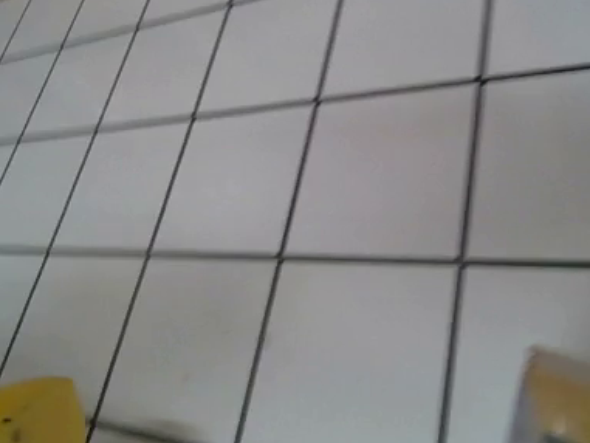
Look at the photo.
Which of the two, the surface at x=64, y=355 or the surface at x=246, y=411, is further from the camera? Reply in plain English.
The surface at x=64, y=355 is the more distant one.
How far into the scene is the surface at x=243, y=287, counting from the camera in cm? Round it. Reply in plain English.
About 33 centimeters from the camera.
Tell me the distance between the surface at x=168, y=14 and the surface at x=243, y=287. Use cm. Round it. Reply in plain English.
Approximately 27 centimeters.
Range to the surface at x=160, y=291 in cm? Round it. Reply in plain English.
I'd estimate 37 centimeters.
Estimate depth: the surface at x=211, y=343. Use cm. Round it. Reply in plain English.
The surface at x=211, y=343 sits about 33 centimeters away.
Does the camera see the surface at x=168, y=14 at a greater distance than the surface at x=188, y=336?
yes
So how far is the surface at x=211, y=343 from the surface at x=160, y=291 in cm? Round it. Reply in plain English.
Approximately 5 centimeters.
